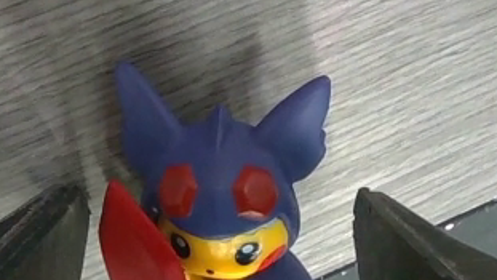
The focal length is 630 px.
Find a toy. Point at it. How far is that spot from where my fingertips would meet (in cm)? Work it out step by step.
Where the fingertips would meet: at (217, 195), depth ~ 14.9 cm
Toy: at (200, 258), depth ~ 13.0 cm
Ahead = object depth - fingertip depth = 13.0 - 14.9 = -1.9 cm
Right of the fingertips ~ -0.3 cm
Down from the fingertips ~ 1.1 cm
Straight-line distance = sqrt(ahead**2 + right**2 + down**2) = sqrt((-1.9)**2 + (-0.3)**2 + 1.1**2) = 2.2 cm
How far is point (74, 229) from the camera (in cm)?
13.4
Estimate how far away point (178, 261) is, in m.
0.124
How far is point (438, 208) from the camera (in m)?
0.196
